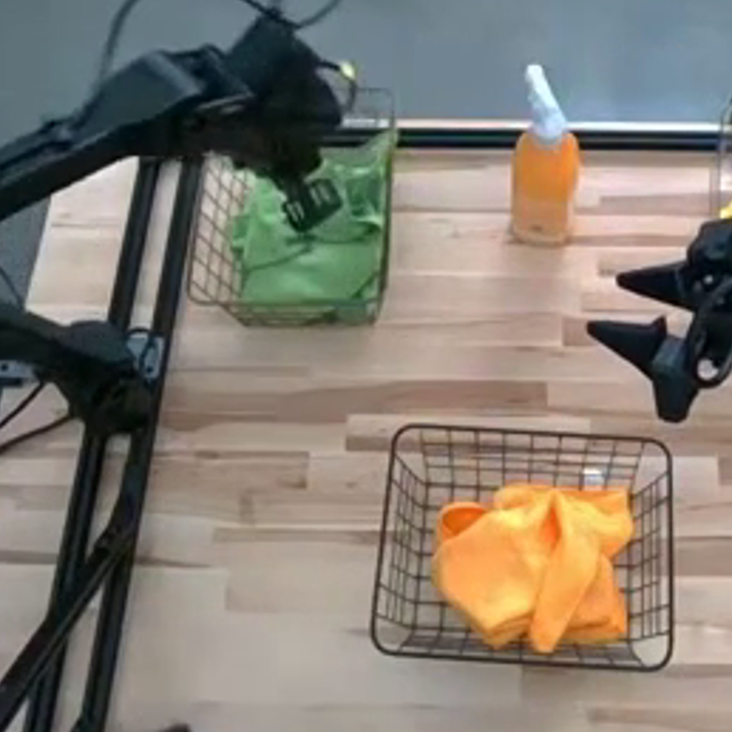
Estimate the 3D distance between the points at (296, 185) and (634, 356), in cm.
40.1
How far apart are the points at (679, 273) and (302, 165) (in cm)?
40.4
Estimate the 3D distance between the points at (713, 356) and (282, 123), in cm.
46.4
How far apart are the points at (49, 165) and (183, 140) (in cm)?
10.3
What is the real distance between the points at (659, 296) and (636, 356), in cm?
7.7
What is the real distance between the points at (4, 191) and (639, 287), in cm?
49.3
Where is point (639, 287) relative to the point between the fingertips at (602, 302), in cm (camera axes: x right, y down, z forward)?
3.2, -1.1, 1.4
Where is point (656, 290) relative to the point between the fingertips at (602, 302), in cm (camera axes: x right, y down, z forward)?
4.5, -0.9, 1.0
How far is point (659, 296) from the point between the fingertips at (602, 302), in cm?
5.0
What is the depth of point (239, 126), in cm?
80.0
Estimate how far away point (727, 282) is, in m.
0.605
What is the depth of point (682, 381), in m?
0.612
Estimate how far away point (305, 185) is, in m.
0.889
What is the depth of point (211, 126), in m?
0.756
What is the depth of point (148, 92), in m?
0.728
